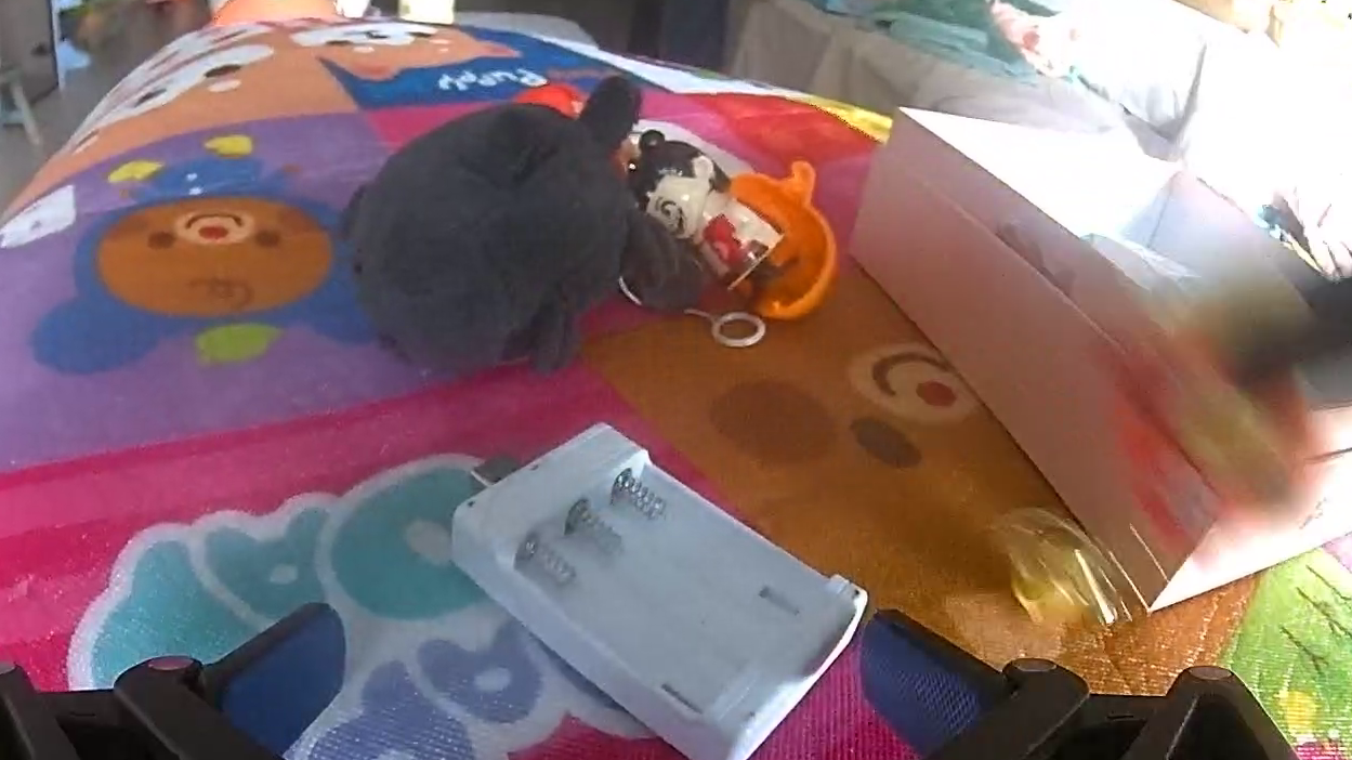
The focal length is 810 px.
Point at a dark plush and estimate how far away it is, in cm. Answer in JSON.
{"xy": [488, 245], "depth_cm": 19.4}
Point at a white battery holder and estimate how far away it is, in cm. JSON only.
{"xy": [651, 604], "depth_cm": 15.3}
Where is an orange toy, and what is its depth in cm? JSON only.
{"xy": [797, 245], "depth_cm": 25.8}
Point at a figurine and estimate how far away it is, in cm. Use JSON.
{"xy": [705, 207], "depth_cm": 25.3}
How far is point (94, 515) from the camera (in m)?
0.16
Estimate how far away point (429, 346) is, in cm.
20.4
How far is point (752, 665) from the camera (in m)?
0.14
